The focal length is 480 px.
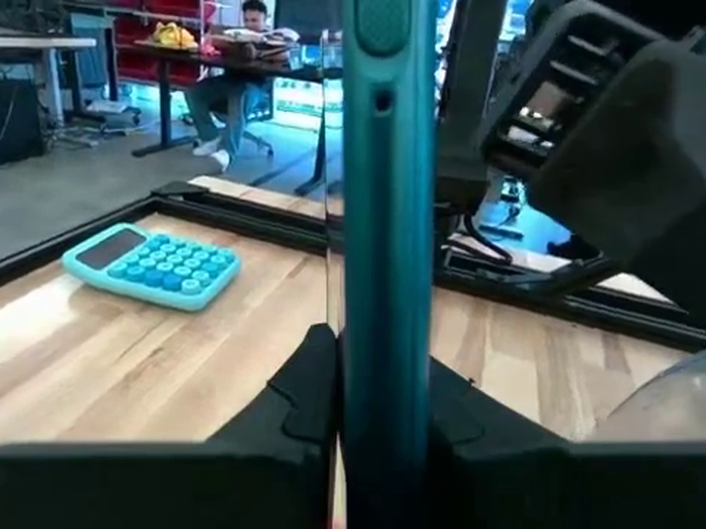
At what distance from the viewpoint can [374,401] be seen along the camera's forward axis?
64 mm

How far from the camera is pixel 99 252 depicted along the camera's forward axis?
0.479 meters

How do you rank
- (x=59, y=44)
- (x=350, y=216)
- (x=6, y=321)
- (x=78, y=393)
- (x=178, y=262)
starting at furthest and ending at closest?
(x=59, y=44)
(x=178, y=262)
(x=6, y=321)
(x=78, y=393)
(x=350, y=216)

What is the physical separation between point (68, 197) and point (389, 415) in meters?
3.334

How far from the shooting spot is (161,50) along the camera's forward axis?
3544mm

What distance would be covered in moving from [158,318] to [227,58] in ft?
11.441

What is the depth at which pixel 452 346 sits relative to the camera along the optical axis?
47.1 cm

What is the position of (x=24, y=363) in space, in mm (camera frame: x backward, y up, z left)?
(-354, -79, 261)

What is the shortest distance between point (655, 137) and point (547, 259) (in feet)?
1.796

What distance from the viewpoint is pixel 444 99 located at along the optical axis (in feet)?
1.615

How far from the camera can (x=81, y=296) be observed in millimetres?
447

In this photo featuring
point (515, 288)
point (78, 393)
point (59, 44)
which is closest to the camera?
point (78, 393)

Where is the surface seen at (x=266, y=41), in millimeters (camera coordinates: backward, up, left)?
(-3451, 1635, 637)

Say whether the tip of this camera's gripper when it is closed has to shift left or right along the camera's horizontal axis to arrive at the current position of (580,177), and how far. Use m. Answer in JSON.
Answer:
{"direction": "right", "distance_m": 0.070}

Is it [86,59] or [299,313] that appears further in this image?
[86,59]

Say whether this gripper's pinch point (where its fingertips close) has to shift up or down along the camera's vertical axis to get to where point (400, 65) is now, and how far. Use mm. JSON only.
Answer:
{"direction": "up", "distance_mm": 43}

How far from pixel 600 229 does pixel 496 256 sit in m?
0.497

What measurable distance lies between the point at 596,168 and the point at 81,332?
0.410 m

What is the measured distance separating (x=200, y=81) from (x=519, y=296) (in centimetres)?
358.8

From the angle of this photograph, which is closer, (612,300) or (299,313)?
(299,313)

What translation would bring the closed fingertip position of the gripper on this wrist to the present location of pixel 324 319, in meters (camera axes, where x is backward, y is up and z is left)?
(-0.371, -0.036, 0.031)

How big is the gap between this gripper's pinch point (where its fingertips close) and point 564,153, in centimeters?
9.7

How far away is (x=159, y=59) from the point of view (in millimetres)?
3633

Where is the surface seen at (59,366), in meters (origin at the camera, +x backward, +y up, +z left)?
(-0.359, -0.082, 0.234)

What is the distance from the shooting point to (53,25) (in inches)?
138.97

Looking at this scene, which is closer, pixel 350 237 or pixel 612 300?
pixel 350 237

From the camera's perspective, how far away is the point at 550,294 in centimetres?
55.2
